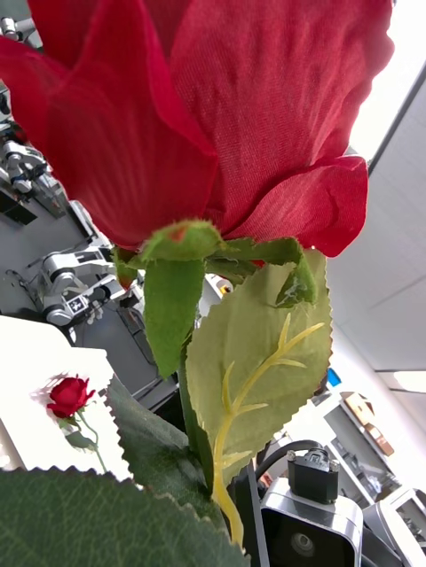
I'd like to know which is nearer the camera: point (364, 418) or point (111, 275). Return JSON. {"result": "point (111, 275)"}
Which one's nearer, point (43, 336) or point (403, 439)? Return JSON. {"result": "point (43, 336)"}
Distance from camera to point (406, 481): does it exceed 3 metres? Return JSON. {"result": true}
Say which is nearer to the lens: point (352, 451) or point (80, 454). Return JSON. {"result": "point (80, 454)"}
